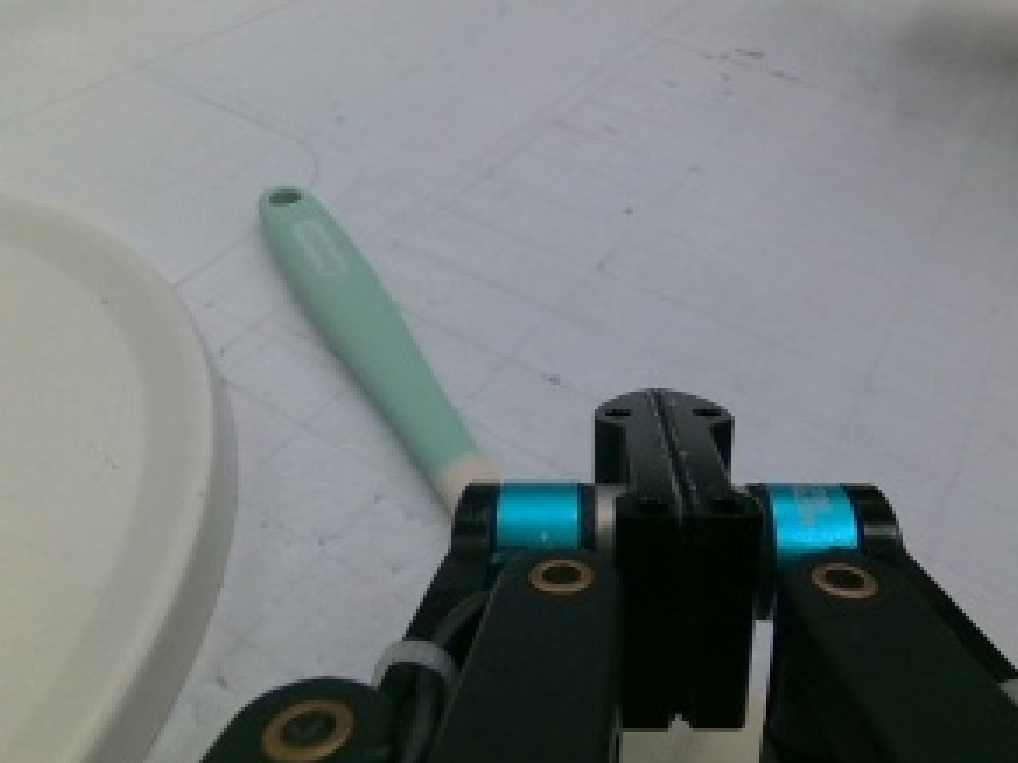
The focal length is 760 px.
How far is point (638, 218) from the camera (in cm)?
21.0
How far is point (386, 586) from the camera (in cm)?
13.1
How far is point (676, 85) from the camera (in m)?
0.265
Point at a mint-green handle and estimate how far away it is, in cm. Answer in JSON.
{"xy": [351, 309], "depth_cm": 16.8}
